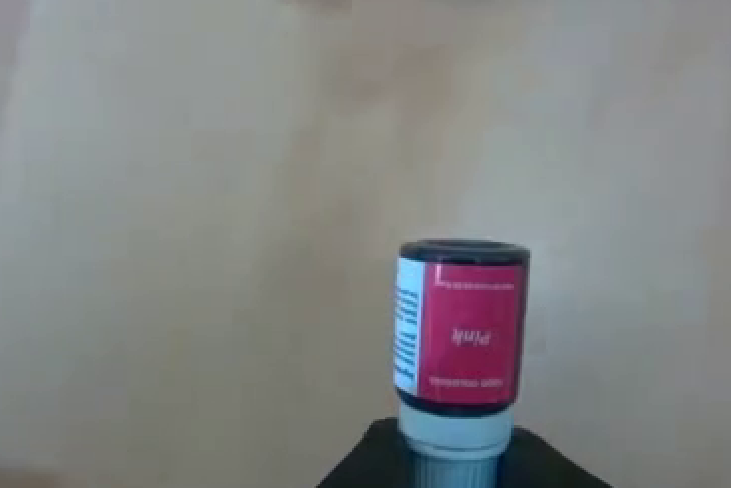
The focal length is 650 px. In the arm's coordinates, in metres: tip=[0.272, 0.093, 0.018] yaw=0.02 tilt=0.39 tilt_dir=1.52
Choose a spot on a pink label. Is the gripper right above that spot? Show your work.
Pink label: pixel (472, 297)
Spot straight below the gripper: (450, 450)
Gap right in the image ≈ 0.000 m
Gap up in the image ≈ 0.024 m
Image right, in the arm's axes = (cos(yaw), sin(yaw)) = (cos(0.02), sin(0.02)) = (1.000, 0.020)
Image up, in the arm's axes = (-sin(yaw), cos(yaw)) = (-0.020, 1.000)
Move = gap right · image right + gap up · image up = 0.000 · (1.000, 0.020) + 0.024 · (-0.020, 1.000) = (0.000, 0.024) m
Target = tip + move = (0.272, 0.093) + (0.000, 0.024) = (0.272, 0.117) m
Length of the move = √(0.000² + 0.024²) = 0.024 m
Lined up (within 0.02 m)? 0.024 ≥ 0.02, so no
